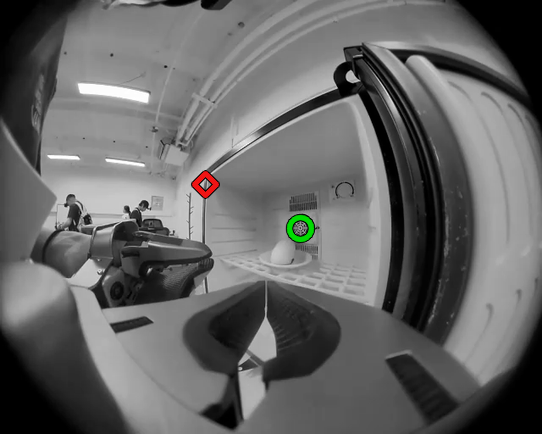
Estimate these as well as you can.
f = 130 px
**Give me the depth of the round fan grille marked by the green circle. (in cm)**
36.2 centimetres

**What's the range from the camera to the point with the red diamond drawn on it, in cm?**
34.7 centimetres

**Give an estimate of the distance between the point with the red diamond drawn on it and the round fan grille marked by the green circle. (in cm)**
30.4 centimetres

